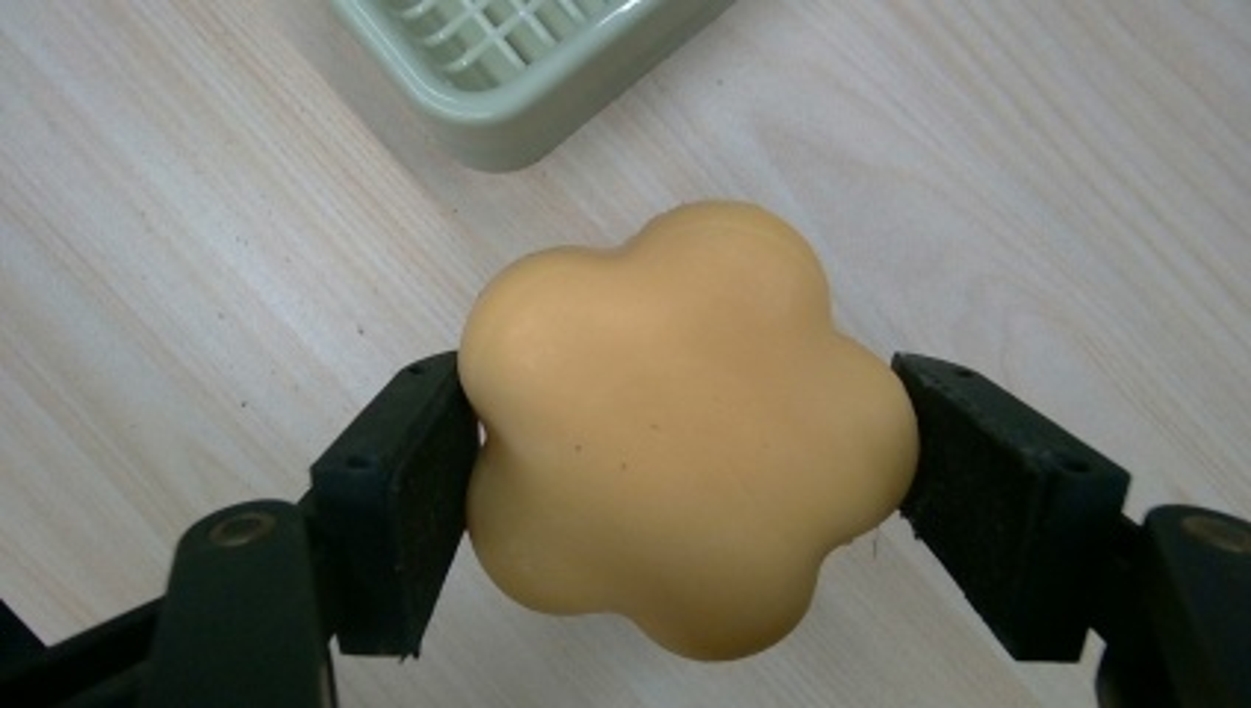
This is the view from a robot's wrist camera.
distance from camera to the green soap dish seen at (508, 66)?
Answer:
Approximately 162 mm
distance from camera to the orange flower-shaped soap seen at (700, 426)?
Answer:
Approximately 77 mm
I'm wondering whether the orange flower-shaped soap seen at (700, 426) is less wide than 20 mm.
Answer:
No
